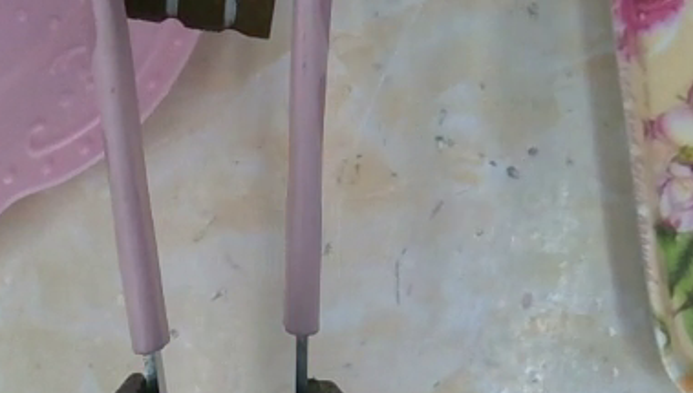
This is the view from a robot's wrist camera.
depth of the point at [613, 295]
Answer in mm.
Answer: Roughly 224 mm
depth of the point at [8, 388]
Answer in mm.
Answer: Roughly 225 mm
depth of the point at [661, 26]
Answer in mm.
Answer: Roughly 219 mm
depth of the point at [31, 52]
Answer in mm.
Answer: Roughly 220 mm
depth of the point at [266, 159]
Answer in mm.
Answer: Roughly 223 mm
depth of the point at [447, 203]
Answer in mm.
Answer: Roughly 224 mm
